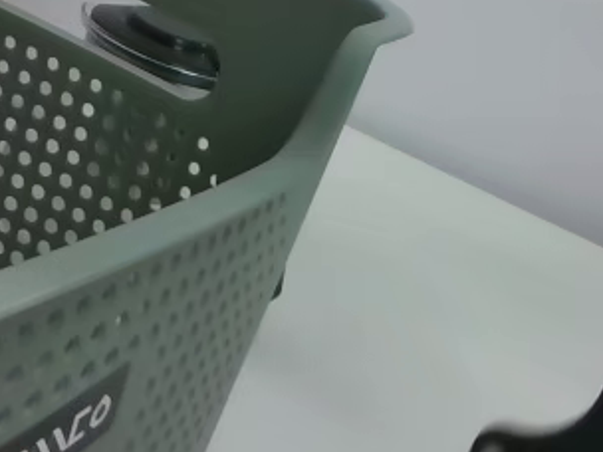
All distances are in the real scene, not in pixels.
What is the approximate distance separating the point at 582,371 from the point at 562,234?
222 millimetres

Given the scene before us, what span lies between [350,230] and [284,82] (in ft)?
1.061

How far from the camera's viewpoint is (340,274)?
673 millimetres

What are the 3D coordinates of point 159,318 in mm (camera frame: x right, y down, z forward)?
(-35, 23, 297)

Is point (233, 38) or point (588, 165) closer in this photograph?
point (233, 38)

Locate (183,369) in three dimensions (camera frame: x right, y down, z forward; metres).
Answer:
(-0.033, 0.041, 0.338)

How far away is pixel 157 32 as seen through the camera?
55.0 cm

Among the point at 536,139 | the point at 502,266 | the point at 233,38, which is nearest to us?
the point at 233,38

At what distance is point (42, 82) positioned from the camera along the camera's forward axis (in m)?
0.461

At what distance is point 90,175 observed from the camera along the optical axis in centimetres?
46.1

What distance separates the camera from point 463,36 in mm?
909

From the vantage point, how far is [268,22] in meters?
0.419

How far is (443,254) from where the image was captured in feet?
2.474

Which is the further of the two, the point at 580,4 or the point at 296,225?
the point at 580,4

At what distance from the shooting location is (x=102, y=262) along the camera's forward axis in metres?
0.240

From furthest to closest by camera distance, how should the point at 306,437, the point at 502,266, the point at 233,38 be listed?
1. the point at 502,266
2. the point at 306,437
3. the point at 233,38

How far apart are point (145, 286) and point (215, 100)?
6.58 inches

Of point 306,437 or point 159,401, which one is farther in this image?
point 306,437

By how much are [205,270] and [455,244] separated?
0.482 meters

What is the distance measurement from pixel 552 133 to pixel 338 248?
0.882 ft

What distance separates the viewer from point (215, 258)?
31.6 cm

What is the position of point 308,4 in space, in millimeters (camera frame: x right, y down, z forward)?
(2, -75, 411)

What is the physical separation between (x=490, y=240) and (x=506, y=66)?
0.529 ft
